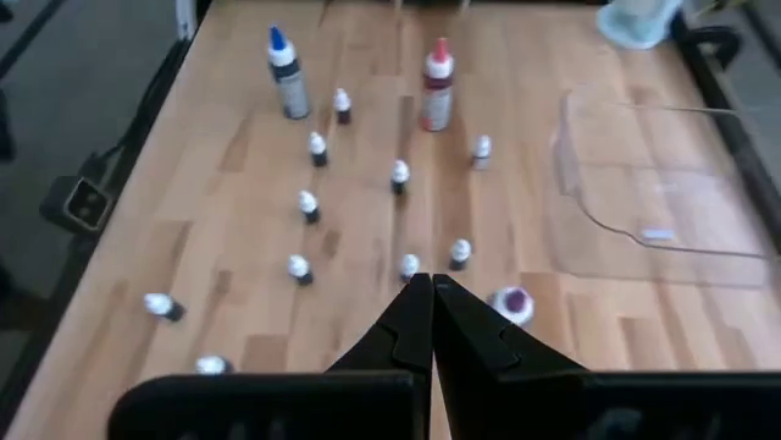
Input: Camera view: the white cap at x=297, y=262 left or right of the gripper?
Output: left
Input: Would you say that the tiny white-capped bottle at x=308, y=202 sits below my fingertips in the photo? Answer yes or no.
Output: no
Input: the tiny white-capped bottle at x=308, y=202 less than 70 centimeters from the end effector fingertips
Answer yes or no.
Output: yes
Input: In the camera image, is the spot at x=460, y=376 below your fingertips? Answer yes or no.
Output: yes
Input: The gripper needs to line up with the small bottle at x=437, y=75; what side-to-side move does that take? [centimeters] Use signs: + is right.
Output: 3.6
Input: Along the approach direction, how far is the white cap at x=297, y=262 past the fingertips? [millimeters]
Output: 230
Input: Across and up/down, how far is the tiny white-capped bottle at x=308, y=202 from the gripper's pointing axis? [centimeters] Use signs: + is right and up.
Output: [-9.8, -6.7]
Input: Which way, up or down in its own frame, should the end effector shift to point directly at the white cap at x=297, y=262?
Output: down
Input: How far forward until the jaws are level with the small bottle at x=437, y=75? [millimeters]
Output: 355
